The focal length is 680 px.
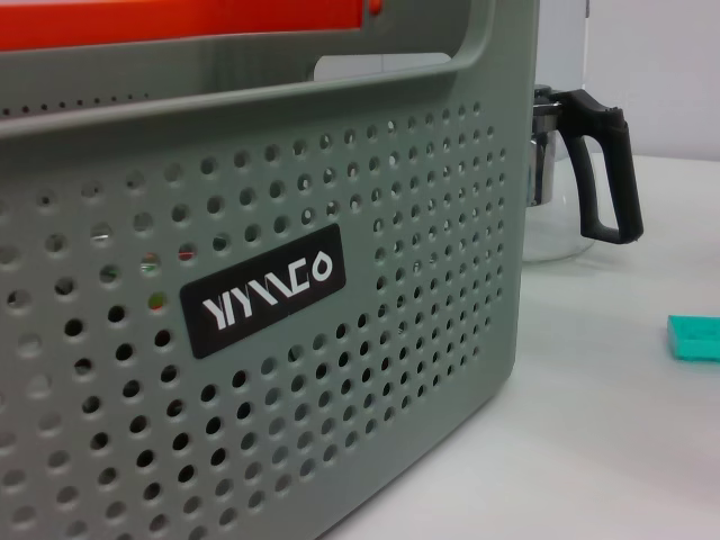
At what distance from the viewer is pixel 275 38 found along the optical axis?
0.423m

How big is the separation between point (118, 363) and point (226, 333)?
31mm

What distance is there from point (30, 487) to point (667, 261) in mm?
456

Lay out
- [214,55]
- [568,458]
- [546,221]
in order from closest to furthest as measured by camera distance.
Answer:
[568,458]
[214,55]
[546,221]

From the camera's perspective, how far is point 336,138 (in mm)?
205

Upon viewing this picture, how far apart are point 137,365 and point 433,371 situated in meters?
0.130

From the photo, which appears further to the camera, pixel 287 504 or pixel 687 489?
pixel 687 489

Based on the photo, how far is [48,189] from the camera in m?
0.149

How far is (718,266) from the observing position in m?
0.483

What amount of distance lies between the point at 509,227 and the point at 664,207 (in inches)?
15.66

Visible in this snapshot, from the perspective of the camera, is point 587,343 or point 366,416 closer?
point 366,416

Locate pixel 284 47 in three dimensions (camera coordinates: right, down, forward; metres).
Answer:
(-0.042, -0.139, 0.421)

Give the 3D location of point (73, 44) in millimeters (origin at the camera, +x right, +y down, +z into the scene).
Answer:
(-156, -129, 387)

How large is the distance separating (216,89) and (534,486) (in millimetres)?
309

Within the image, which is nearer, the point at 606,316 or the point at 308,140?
the point at 308,140

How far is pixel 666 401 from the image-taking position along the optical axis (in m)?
0.323

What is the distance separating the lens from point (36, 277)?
5.98 inches

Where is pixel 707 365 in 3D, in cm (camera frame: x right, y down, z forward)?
(18.0, 4.6, 35.2)

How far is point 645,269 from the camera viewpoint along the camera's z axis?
48.6cm

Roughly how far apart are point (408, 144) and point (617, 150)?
27.2cm

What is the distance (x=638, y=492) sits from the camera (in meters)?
0.264

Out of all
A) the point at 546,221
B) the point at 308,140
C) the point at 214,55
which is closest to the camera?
the point at 308,140

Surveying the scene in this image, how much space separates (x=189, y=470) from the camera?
0.193 meters
